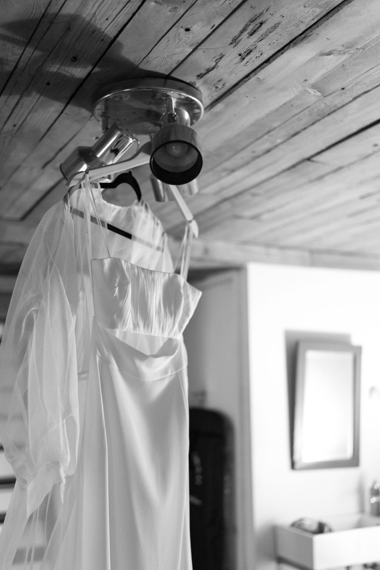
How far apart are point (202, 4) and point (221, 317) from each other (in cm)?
199

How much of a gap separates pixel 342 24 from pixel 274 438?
196 cm

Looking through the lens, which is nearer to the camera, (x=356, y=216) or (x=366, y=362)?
(x=356, y=216)

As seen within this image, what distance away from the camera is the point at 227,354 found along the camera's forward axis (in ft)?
9.40

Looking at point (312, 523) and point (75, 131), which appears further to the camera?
point (312, 523)

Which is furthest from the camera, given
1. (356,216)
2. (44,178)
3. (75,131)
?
(356,216)

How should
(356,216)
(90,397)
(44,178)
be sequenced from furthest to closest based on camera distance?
(356,216)
(44,178)
(90,397)

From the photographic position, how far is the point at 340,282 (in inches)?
118

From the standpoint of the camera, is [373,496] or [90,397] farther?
[373,496]

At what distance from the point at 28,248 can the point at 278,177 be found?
3.02ft

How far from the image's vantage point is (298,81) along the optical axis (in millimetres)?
1338

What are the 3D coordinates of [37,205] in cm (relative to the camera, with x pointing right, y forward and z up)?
(-56, 219, 29)

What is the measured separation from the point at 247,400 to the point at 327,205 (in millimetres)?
953

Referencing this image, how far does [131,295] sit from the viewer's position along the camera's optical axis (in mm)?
1358

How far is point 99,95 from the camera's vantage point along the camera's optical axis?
4.39ft

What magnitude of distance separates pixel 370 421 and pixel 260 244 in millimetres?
1039

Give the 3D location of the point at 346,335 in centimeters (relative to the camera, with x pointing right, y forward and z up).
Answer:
(78, 298, -25)

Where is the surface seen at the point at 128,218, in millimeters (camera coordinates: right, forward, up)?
(-159, 1563, 173)

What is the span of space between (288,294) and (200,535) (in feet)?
3.96

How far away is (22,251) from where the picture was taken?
2.47 meters

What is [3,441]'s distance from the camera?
3.88ft

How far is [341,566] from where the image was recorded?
2.46 metres

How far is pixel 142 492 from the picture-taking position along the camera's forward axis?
1.33 m
